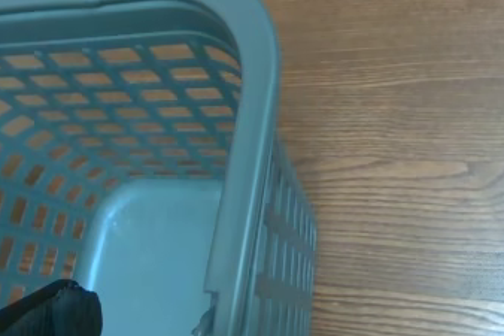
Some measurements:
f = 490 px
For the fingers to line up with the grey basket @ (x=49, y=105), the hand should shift 202 mm left.
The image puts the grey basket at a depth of 358 mm.
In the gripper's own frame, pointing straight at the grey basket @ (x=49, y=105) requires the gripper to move down.
